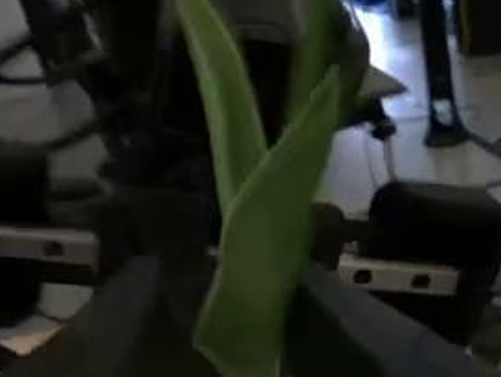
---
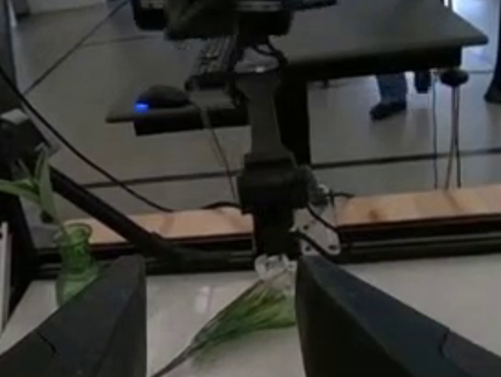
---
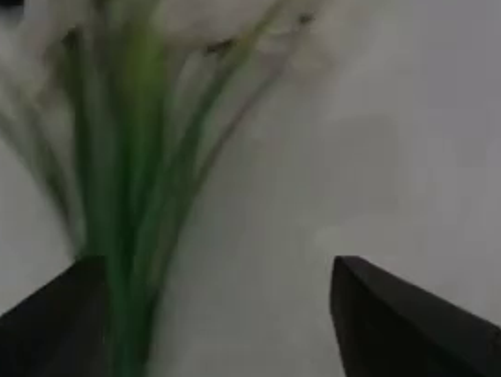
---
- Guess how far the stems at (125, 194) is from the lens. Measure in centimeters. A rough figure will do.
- approximately 20 cm
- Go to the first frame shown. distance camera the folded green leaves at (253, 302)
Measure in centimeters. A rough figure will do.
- approximately 10 cm
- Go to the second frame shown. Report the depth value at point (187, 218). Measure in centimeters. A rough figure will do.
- approximately 96 cm
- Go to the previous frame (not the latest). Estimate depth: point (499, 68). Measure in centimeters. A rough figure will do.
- approximately 369 cm
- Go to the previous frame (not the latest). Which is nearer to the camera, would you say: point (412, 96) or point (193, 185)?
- point (193, 185)
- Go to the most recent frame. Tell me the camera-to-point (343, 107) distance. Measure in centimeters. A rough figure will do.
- approximately 20 cm
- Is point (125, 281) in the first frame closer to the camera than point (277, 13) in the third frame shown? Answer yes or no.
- yes
